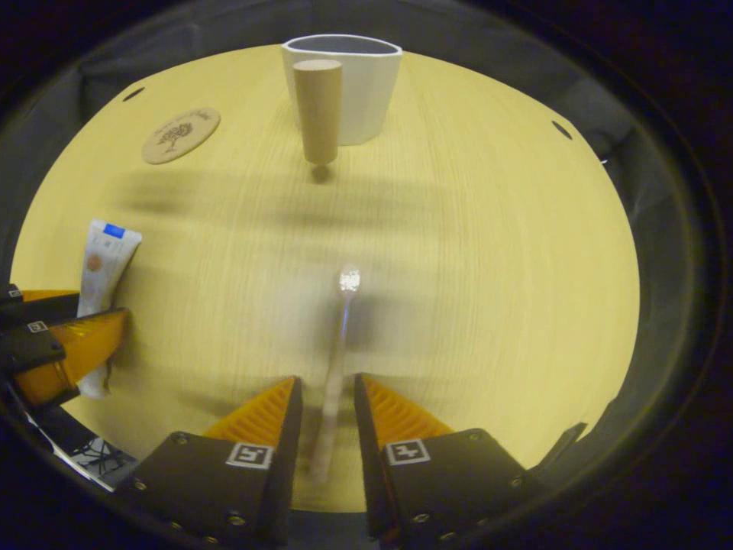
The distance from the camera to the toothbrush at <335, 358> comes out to 0.14 metres.
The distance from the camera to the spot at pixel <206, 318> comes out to 0.13 metres.
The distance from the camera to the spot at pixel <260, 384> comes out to 0.13 metres.
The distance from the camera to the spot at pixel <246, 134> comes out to 0.16 metres.
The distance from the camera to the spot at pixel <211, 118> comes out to 0.16 metres.
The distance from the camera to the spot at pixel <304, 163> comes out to 0.16 metres.
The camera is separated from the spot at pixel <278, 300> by 0.14 metres.
